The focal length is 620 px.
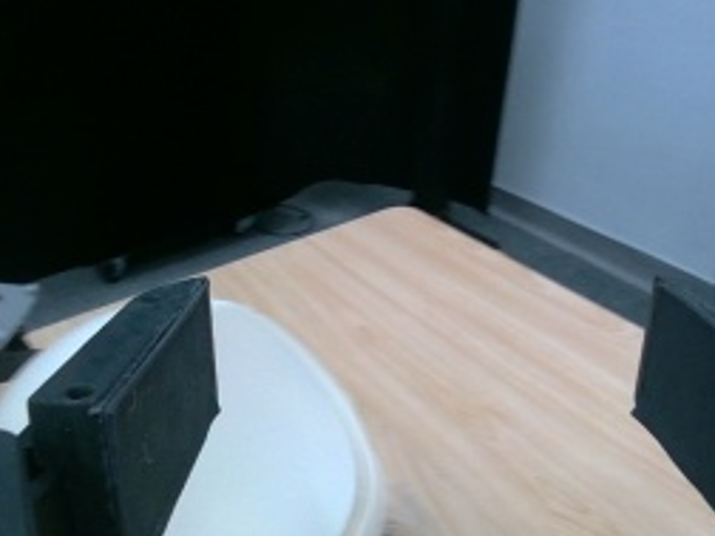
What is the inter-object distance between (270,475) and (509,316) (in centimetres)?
36.5

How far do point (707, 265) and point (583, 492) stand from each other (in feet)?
4.308

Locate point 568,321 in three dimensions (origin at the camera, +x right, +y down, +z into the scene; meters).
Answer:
(0.177, 0.045, 0.509)

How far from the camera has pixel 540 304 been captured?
531 millimetres

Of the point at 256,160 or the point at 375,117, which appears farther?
the point at 375,117

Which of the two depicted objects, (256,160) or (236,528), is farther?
(256,160)

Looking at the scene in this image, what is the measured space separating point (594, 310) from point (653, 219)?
1.159m

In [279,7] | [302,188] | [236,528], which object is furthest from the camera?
[302,188]

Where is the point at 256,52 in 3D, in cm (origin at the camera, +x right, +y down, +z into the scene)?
(-21.7, -46.7, 134.7)

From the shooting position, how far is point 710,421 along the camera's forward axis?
0.262 ft

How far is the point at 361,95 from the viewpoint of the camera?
1558mm

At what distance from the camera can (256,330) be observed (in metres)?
0.224

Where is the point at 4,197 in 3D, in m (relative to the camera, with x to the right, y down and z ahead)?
(-0.644, -0.129, 1.143)

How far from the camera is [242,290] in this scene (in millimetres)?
567

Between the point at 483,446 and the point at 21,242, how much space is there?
1094mm

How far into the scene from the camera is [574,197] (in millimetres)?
1704

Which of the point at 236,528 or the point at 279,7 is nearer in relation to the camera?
the point at 236,528

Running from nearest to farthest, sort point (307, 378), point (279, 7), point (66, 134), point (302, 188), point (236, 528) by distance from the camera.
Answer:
point (236, 528) → point (307, 378) → point (66, 134) → point (279, 7) → point (302, 188)

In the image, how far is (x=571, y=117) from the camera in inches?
63.90

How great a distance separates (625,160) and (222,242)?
103.4cm

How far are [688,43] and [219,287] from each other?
124.5cm

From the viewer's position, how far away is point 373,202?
5.601ft

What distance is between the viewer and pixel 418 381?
1.489 ft
